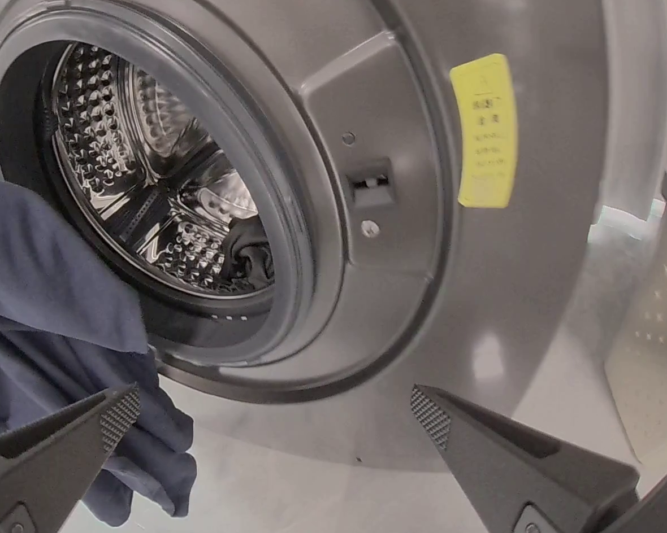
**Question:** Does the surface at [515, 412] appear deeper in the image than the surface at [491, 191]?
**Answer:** yes

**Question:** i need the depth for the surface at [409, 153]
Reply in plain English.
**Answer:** The camera sees the surface at [409, 153] at a depth of 10.7 cm.

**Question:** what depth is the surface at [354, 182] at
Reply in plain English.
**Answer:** The distance from the camera to the surface at [354, 182] is 12.2 cm.

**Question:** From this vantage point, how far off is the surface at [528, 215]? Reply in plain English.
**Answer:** The surface at [528, 215] is at a depth of 11.0 cm.

